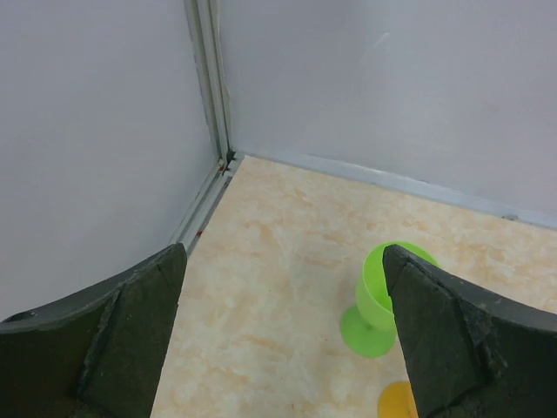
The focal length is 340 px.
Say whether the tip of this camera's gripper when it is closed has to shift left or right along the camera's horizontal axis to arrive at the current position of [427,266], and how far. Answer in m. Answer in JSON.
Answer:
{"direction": "right", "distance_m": 0.047}

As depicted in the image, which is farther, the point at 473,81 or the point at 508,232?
the point at 508,232

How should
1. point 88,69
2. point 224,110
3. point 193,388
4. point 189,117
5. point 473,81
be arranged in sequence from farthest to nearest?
point 224,110 → point 189,117 → point 473,81 → point 193,388 → point 88,69

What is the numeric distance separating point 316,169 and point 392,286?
20.65 inches

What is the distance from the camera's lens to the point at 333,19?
1.509 ft

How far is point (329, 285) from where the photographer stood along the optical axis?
504 millimetres

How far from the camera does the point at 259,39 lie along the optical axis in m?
0.513

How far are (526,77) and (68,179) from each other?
57.0 centimetres

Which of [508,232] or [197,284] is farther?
[508,232]

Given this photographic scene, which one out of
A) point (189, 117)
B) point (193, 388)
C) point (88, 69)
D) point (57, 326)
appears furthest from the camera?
point (189, 117)

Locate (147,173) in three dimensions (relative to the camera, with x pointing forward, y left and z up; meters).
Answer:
(0.486, 0.194, 0.051)

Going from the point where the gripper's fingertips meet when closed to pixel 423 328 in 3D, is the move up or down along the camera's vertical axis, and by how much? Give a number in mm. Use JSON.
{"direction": "down", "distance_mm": 19}

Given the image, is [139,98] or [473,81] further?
[473,81]

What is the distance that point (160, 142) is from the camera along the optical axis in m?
0.495

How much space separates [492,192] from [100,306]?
2.167 ft

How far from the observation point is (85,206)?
0.387m

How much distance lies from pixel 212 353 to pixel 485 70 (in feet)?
1.709

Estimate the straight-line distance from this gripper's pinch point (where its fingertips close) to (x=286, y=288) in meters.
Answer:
0.362

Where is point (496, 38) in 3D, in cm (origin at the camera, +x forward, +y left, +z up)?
(41.9, -26.6, 21.3)

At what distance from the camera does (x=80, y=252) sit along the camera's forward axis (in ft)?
1.304

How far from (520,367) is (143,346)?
0.327ft

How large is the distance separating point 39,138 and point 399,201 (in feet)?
1.714

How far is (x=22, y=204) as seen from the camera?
30.9 cm

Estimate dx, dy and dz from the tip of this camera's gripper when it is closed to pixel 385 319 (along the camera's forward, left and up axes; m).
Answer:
(0.182, -0.099, -0.088)

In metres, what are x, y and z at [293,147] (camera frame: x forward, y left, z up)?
(0.657, -0.021, 0.119)

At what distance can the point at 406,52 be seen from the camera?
0.465 metres

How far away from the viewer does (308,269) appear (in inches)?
20.39
